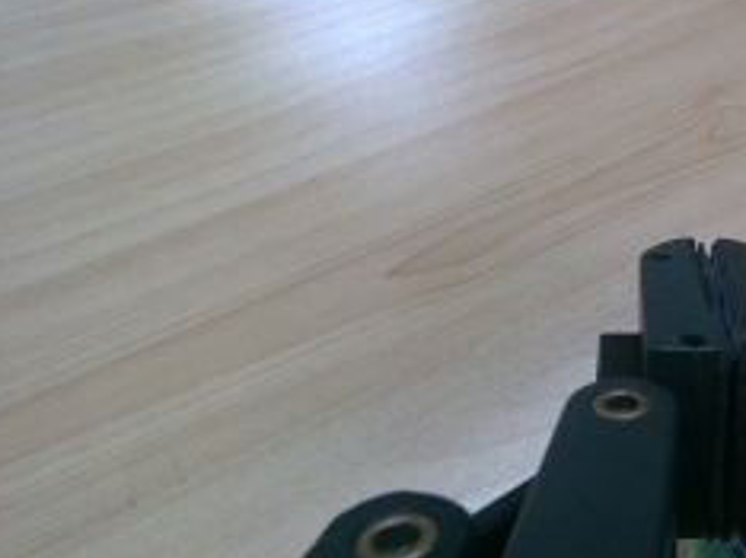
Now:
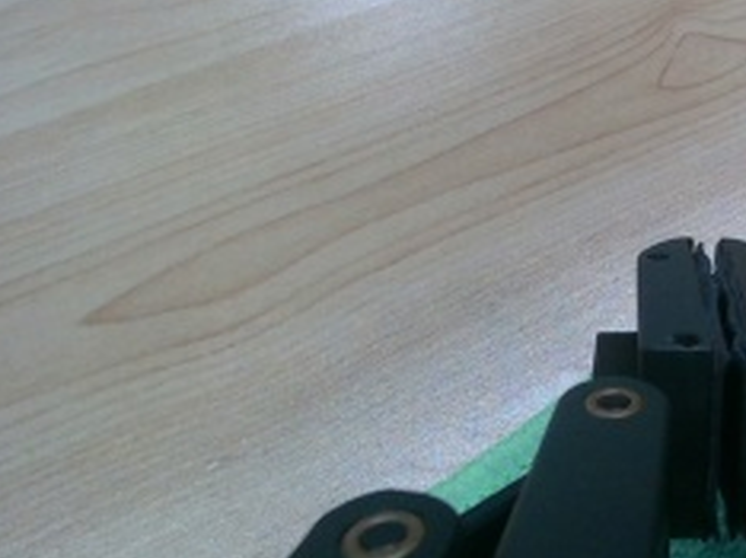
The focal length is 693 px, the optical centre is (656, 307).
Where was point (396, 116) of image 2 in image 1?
[552, 158]
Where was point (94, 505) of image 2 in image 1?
[412, 372]
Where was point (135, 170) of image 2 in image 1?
[401, 191]
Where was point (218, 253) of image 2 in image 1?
[458, 237]
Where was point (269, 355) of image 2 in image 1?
[497, 293]
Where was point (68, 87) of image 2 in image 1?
[354, 144]
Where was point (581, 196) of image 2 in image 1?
[670, 203]
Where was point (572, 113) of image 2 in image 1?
[658, 155]
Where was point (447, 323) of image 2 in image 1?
[599, 275]
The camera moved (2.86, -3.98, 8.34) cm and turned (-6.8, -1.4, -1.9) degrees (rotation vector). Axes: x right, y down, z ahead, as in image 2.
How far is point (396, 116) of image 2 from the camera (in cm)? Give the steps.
In image 1: (552, 158)
Lens distortion: small
Without the rotation = (552, 158) rotated by (6.8, 1.4, 1.9) degrees = (573, 67)
Disparity in x = 573 - 396 = 177 px
Pixels from centre = 573 - 656 = -83 px
Depth = (focal length · move right - pixels from centre · move ahead) / disparity = (693 · 2.86 - (-83) · 8.34) / 177 = (1981.98 - (-692.22)) / 177 = 2674.2 / 177 = 15.1 cm
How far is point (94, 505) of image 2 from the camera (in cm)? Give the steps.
In image 1: (412, 372)
Lens distortion: too large to triangulate
Depth by eye ≈ 11.3 cm
